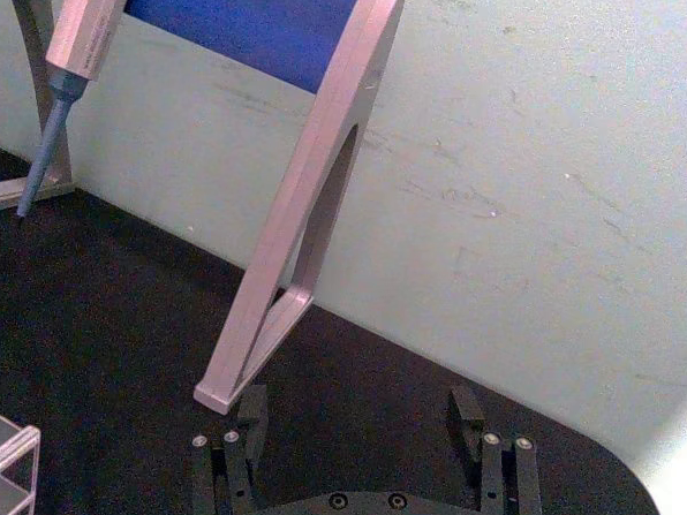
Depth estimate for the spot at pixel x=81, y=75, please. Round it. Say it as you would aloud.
Twenty-seven centimetres
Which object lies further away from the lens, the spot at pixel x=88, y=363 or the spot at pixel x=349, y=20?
The spot at pixel x=88, y=363
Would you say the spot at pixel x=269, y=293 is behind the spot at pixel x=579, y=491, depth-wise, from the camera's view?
No
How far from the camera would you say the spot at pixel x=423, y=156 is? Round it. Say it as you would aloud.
Thirty-eight centimetres
